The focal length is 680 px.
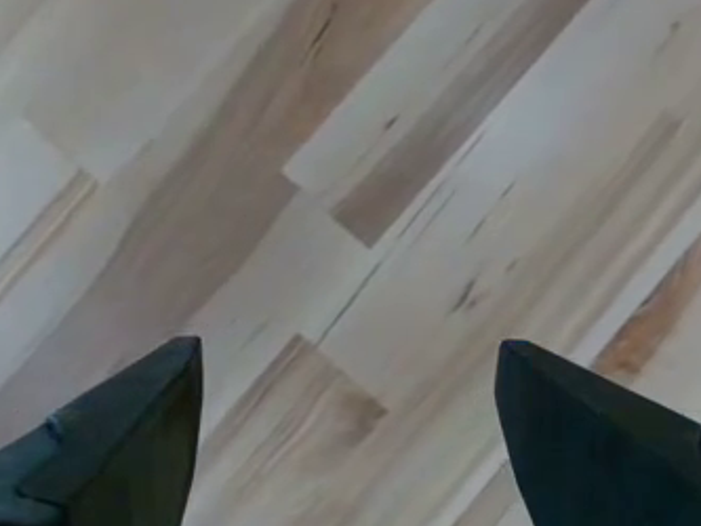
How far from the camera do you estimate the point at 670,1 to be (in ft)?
0.868

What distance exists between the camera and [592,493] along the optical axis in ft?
0.268

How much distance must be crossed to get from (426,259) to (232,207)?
0.243ft

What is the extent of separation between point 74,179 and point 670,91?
22.5 cm

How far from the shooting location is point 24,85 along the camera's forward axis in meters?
0.245

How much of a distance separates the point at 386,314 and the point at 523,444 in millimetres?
154

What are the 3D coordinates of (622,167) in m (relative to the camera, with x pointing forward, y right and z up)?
(0.261, 0.101, 0.036)

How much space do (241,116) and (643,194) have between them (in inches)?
6.00

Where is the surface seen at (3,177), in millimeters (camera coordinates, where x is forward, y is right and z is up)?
(243, -129, 32)

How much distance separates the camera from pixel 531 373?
0.095 metres

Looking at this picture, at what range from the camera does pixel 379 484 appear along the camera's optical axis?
0.822 ft

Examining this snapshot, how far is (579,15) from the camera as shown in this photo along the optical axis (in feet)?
0.859

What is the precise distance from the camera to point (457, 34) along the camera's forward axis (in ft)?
0.847

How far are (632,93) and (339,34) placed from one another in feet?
0.368

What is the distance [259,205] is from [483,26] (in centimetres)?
10.8

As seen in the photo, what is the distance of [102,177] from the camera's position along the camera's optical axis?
246 mm

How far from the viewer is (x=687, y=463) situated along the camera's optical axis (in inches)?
2.72

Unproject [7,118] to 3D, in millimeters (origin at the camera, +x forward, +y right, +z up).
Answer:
(244, -128, 54)
